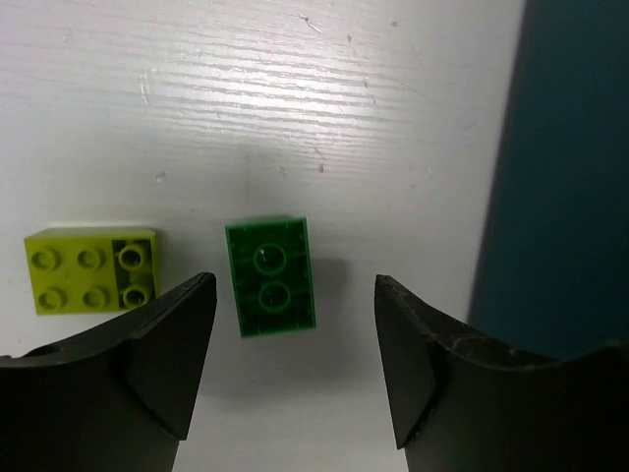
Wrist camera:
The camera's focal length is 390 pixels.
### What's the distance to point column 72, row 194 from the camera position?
15.8 centimeters

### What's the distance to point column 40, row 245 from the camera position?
14.3 centimeters

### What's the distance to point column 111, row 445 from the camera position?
7.4 centimeters

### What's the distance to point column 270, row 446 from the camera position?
19.8 centimeters

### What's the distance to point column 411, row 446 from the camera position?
9.6 centimeters

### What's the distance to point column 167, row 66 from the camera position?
15.2 centimeters

